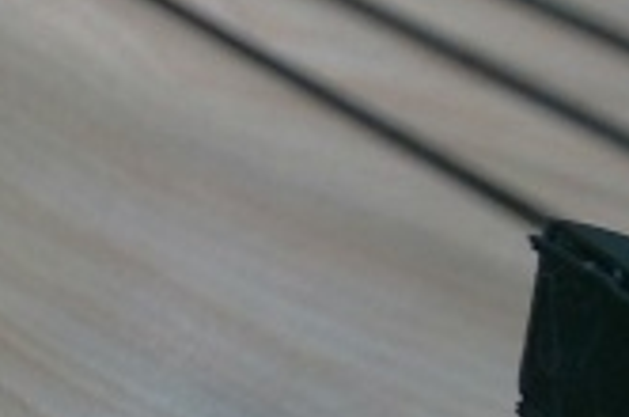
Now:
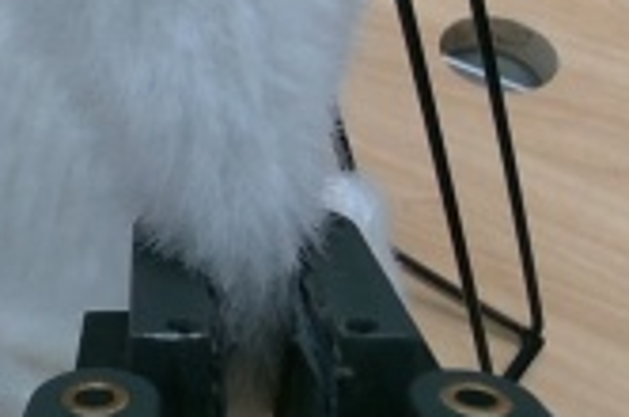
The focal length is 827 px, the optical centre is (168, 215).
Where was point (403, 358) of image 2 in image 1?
on the gripper
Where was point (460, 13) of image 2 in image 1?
out of view
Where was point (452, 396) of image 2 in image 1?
on the gripper
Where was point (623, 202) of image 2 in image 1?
out of view
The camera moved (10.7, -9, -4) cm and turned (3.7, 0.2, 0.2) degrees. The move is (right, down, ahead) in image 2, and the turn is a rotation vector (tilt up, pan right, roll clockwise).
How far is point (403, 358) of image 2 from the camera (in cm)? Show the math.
In image 1: it moves with the camera, so can't triangulate
Estimated depth ≈ 7.7 cm
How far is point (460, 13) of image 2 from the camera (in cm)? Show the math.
In image 1: out of view, so can't triangulate
Estimated depth ≈ 37.2 cm
